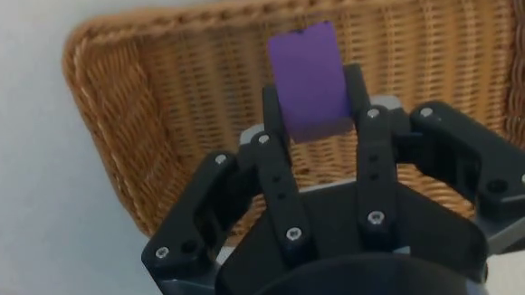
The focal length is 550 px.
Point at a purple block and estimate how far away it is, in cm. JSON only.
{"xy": [303, 60], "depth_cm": 20.4}
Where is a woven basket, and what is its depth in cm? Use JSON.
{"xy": [155, 75], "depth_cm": 38.3}
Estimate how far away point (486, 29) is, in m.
0.346
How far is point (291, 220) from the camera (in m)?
0.140
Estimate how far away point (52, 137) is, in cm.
44.3
